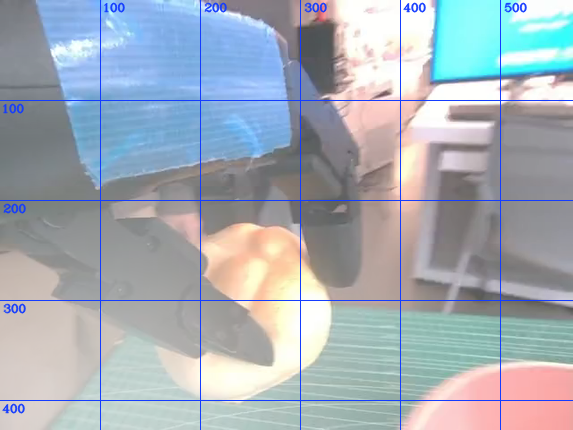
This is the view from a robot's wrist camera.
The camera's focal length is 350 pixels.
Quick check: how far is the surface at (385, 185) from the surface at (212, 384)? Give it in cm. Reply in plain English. Straight-line distance, the surface at (385, 185) to the surface at (212, 384): 277.7 centimetres.
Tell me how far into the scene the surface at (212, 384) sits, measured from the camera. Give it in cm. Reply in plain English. The distance from the camera to the surface at (212, 384) comes out to 12.0 centimetres.
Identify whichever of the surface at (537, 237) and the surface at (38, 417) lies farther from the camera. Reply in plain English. When the surface at (537, 237) and the surface at (38, 417) are compared by camera distance, the farther is the surface at (537, 237).
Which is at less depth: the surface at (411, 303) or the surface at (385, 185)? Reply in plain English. In this photo, of the surface at (411, 303) and the surface at (385, 185), the one closer to the camera is the surface at (411, 303).
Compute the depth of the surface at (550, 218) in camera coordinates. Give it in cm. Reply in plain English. The picture puts the surface at (550, 218) at a depth of 87.4 centimetres.
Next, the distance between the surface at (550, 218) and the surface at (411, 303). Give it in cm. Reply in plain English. Between the surface at (550, 218) and the surface at (411, 303), the distance is 75.3 centimetres.
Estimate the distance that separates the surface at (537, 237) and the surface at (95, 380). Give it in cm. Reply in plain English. The distance of the surface at (537, 237) from the surface at (95, 380) is about 103.2 centimetres.
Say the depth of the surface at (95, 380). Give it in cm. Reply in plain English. The surface at (95, 380) lies at roughly 31.2 centimetres from the camera.
